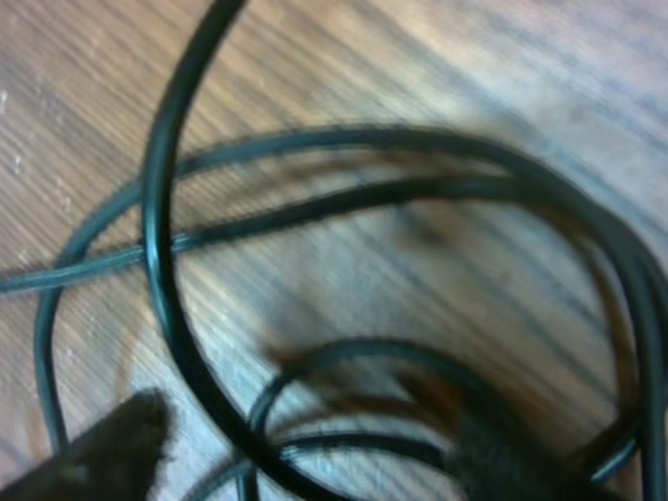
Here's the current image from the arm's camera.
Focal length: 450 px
Quick one: depth of the surface at [625, 230], in centimetres? Format: JSON
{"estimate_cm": 9.8}
In this picture, how far from the camera is the surface at [348, 178], in centimetres? Format: JSON
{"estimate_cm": 11.1}
Tell me the distance between the camera and the surface at [391, 169]. Give it in centimetres. Format: JSON
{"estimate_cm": 10.8}
What's the depth of the surface at [507, 280] in this frame, in centimetres? Format: JSON
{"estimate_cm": 10.4}
Please tell me the depth of the surface at [514, 242] as seen from the camera. Give it in centimetres. Format: JSON
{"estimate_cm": 10.3}
How far is the surface at [625, 230] to the surface at [514, 242], in centimetres? Format: JSON
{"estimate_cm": 2.2}
Compute the depth of the surface at [404, 181] in camera coordinates. Give it in centimetres. Format: JSON
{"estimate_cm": 10.8}
I'd like the distance from the camera to the surface at [363, 330]. Give it in centimetres. Format: JSON
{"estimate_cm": 11.3}
